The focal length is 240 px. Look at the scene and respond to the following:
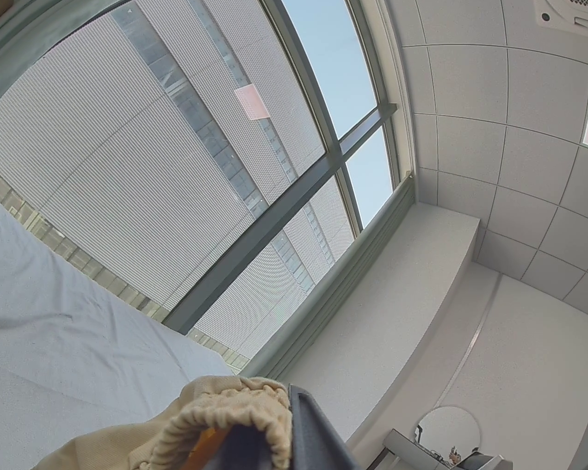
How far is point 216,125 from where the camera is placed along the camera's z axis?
118.5cm

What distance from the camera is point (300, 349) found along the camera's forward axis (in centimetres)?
184.8

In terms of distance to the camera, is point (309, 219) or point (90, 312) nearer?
point (90, 312)

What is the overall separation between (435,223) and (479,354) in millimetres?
1498

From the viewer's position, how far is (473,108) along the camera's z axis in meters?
1.597

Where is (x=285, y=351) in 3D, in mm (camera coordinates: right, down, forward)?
(-56, 908, 1730)

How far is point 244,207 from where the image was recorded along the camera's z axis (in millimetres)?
1452

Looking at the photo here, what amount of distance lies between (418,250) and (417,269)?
0.226m

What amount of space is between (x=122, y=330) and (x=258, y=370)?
117.9 centimetres

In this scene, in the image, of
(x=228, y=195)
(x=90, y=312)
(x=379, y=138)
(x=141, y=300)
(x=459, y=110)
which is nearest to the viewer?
(x=90, y=312)

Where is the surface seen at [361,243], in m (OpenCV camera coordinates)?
(0.601, 0.070, 2.105)

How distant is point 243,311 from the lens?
1560 millimetres

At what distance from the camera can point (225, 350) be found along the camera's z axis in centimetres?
153.4

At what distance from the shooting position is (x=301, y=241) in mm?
1800

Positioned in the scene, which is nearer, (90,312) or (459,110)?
(90,312)

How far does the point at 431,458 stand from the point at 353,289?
1.650m

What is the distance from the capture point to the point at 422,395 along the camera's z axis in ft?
6.313

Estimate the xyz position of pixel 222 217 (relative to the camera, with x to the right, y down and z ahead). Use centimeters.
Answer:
(-41.4, -10.6, 136.8)

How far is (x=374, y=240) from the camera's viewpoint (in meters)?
2.218

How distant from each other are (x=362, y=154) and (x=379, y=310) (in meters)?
1.389

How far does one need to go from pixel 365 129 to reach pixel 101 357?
2.165m

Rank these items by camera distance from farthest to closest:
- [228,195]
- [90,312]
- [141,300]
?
[228,195], [141,300], [90,312]

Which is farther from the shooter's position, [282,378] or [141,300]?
[282,378]
